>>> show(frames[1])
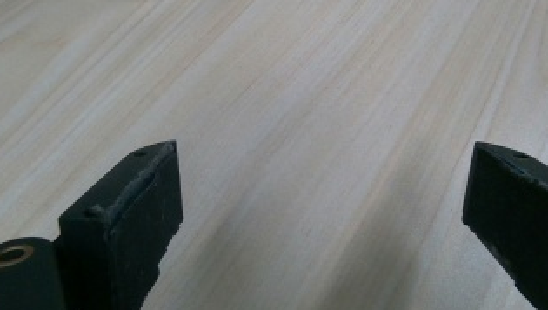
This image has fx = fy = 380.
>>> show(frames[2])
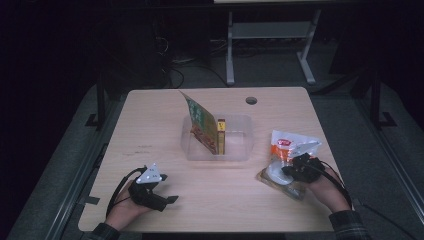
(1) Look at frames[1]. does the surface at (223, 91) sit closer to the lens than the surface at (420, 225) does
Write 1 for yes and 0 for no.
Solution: 0
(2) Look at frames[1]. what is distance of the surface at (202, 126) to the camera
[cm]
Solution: 13.9 centimeters
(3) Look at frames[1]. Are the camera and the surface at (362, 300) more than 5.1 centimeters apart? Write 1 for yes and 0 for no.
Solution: 1
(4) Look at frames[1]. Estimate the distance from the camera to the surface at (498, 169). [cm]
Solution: 8.1 centimeters
